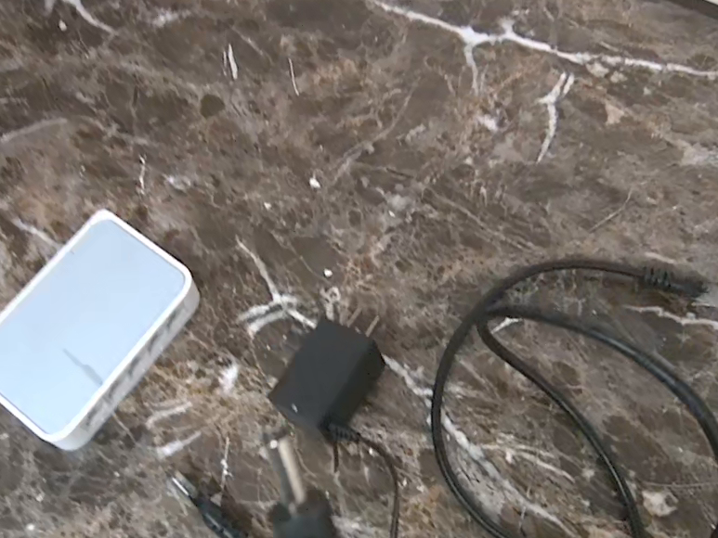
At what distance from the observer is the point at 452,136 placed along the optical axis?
15.55 inches

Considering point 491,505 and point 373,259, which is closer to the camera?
point 491,505

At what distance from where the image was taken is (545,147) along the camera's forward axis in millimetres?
394

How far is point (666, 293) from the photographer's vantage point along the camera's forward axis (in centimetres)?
35.3

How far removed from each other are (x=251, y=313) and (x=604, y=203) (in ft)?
0.71

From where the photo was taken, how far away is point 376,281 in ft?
1.15

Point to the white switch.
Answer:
(79, 332)

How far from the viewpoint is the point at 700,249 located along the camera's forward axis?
1.201ft

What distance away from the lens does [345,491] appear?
0.992ft

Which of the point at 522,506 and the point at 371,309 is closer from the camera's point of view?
the point at 522,506

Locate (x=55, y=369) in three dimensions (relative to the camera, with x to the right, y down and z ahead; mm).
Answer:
(-149, 47, 301)

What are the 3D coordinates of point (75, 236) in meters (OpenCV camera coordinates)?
(-0.152, -0.016, 0.334)

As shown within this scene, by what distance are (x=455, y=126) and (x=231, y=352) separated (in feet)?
0.63

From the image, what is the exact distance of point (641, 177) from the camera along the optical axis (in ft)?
1.27

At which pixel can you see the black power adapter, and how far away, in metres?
(325,377), 0.300 metres

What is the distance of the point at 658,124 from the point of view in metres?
0.40

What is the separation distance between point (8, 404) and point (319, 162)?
0.685 ft

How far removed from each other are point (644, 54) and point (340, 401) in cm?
30.5

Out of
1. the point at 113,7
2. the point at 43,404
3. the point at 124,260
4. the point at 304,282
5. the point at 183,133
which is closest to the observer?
the point at 43,404
